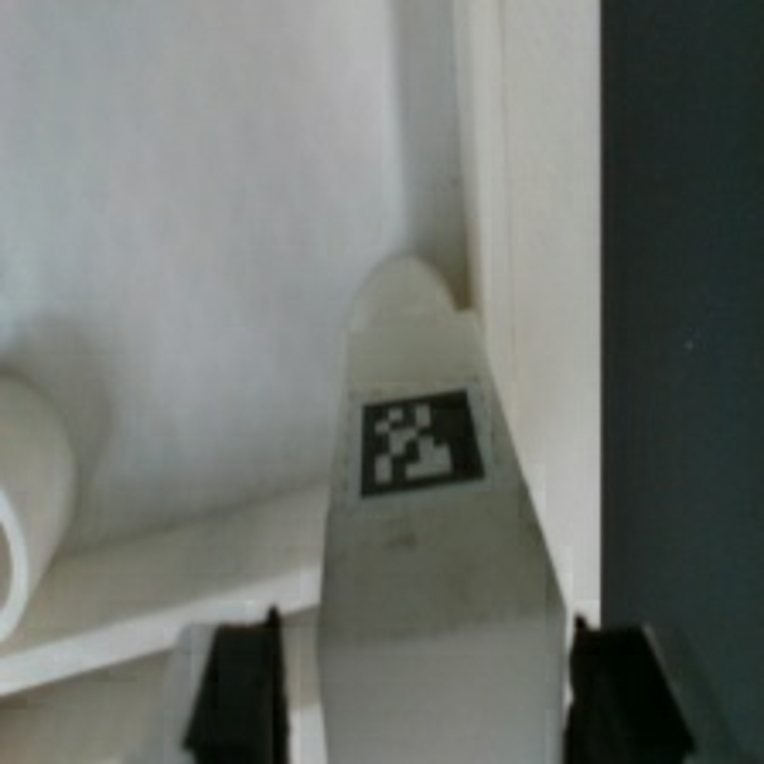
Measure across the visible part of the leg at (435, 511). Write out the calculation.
Physical size ≈ 2.9 cm
Endpoints: (332, 511), (533, 511)
Size in pixels = 533 - 332 = 201 px
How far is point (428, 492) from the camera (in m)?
0.082
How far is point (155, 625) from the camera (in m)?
0.147
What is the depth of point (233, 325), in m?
0.157
